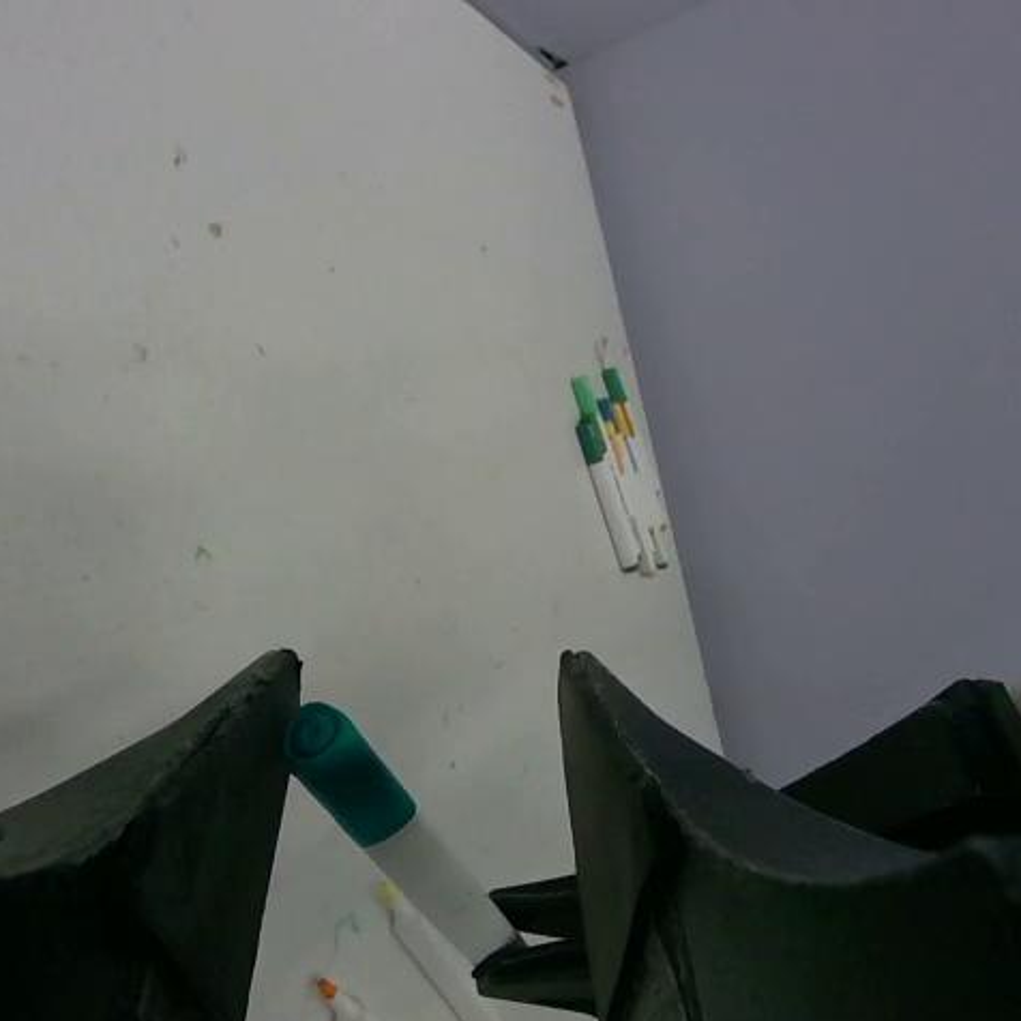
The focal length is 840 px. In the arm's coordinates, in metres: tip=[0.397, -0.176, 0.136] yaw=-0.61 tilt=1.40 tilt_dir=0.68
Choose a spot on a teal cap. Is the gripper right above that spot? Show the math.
Teal cap: at (331, 756)
Going straight down, the gripper lands at: (10, 721)
Offset right in the picture ~ -0.015 m (measured in the arm's xy plane; from this camera angle, the point appears right of the landing spot)
Offset up in the picture ~ -0.018 m
Picture right, in the arm's axes = (cos(yaw), sin(yaw)) = (cos(-0.61), sin(-0.61)) = (0.820, -0.573)
Picture up, in the arm's axes = (-sin(yaw), cos(yaw)) = (0.573, 0.820)
Move = offset right * picture right + offset up * picture up = -0.015 * (0.820, -0.573) + (-0.018) * (0.573, 0.820) = (-0.023, -0.006) m
Target = tip + move = (0.397, -0.176) + (-0.023, -0.006) = (0.374, -0.182) m
Distance to move = sqrt((-0.023)**2 + (-0.006)**2) = 0.024 m
Lined up (within 0.02 m)? 0.024 >= 0.02, so no
